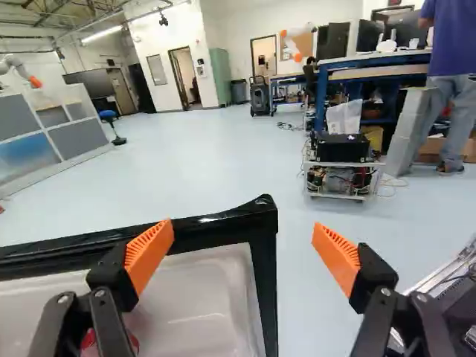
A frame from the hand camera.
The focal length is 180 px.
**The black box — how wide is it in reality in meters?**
0.21

